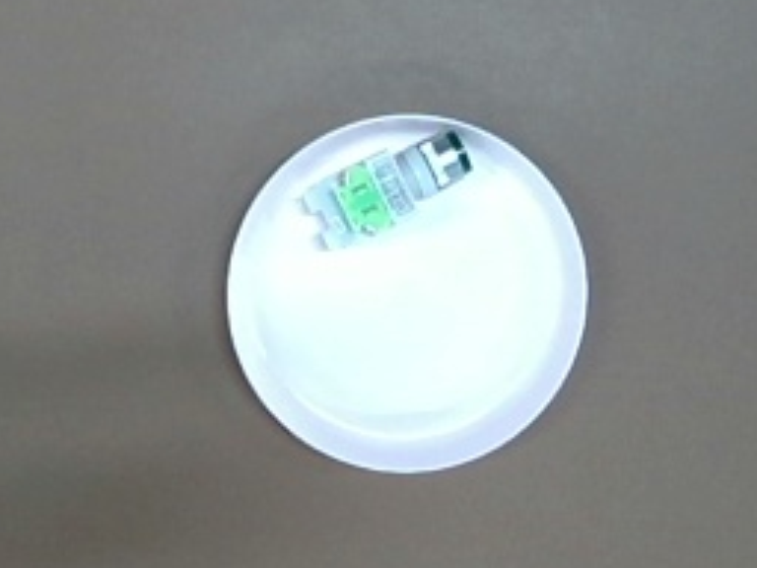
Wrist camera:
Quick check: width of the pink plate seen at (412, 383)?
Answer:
18.6cm
